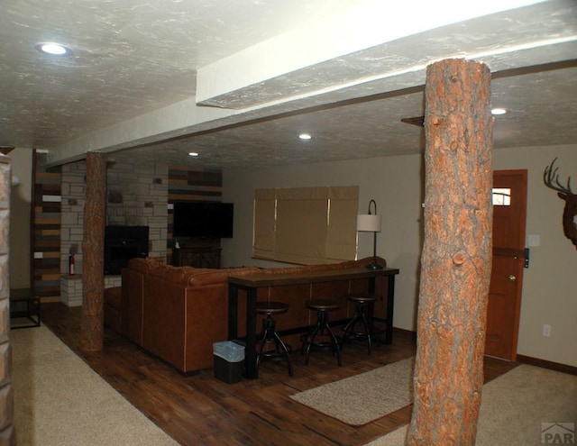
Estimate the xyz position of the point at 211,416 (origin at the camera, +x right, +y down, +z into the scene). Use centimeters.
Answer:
(-58, 147, 350)

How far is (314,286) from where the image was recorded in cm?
519

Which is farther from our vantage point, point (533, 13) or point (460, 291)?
point (460, 291)

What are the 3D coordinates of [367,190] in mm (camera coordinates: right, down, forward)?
(1123, -462, 6574)

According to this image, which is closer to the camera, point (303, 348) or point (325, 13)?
point (325, 13)

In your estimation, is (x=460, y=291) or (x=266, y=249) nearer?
(x=460, y=291)

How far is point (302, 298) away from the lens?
5.09 m

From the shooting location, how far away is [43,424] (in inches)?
131

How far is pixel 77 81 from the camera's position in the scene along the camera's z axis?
3090 mm

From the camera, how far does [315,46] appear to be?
1994 millimetres

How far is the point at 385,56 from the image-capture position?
1.85m

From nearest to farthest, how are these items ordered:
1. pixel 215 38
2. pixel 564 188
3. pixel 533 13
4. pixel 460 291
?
pixel 533 13 → pixel 460 291 → pixel 215 38 → pixel 564 188

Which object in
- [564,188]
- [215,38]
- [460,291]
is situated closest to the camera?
[460,291]

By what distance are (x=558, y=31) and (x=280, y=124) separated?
289cm

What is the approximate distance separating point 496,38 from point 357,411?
118 inches

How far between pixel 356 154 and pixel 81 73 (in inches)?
156

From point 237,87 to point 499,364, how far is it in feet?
14.0

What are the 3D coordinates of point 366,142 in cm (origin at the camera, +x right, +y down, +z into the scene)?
(87, -89, 514)

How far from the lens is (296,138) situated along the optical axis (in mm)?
4992

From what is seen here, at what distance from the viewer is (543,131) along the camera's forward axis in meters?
4.08

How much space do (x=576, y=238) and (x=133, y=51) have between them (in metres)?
4.43

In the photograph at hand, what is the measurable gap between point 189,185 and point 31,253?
293cm

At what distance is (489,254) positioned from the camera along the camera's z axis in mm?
1796
